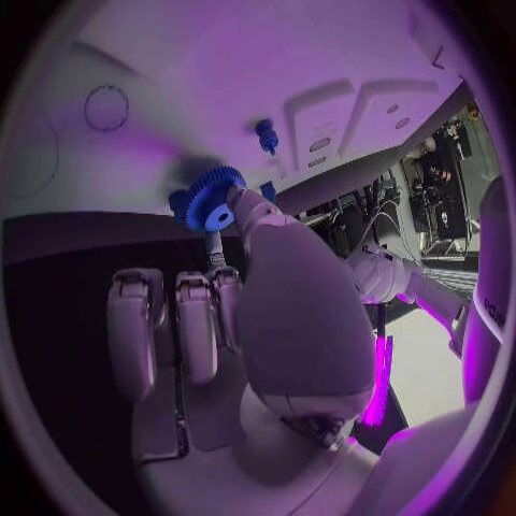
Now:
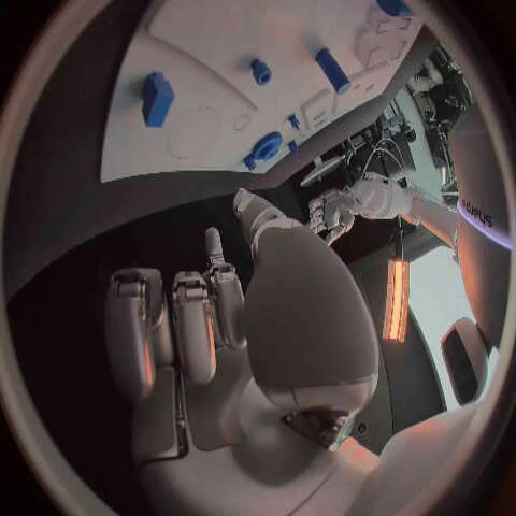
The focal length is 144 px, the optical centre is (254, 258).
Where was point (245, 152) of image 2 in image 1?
[168, 186]
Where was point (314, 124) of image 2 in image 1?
[308, 160]
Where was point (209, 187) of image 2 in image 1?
[130, 230]
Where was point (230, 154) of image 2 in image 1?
[131, 186]
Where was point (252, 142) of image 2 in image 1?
[174, 168]
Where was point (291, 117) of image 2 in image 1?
[263, 127]
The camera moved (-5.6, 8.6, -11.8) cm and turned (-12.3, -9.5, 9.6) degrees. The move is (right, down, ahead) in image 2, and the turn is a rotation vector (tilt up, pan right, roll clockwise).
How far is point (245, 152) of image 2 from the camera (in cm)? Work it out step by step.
Same point in image 1: (168, 186)
Lens distortion: too large to triangulate
Estimated depth ≈ 23.2 cm
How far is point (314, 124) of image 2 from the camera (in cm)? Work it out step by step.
Same point in image 1: (308, 160)
Lens distortion: too large to triangulate
Estimated depth ≈ 23.4 cm
